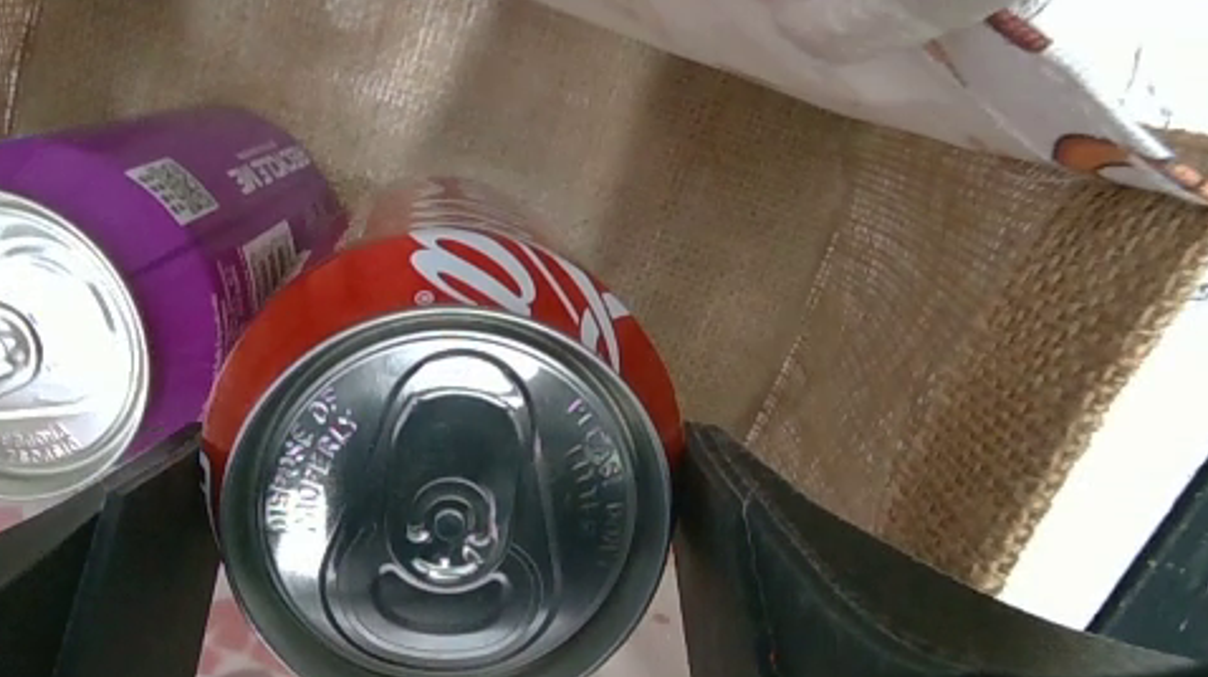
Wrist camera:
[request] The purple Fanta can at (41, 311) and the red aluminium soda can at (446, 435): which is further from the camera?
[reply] The purple Fanta can
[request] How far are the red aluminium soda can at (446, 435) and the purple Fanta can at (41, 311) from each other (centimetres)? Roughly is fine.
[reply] 8 cm
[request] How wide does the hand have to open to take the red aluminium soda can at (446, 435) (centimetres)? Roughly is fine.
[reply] 6 cm
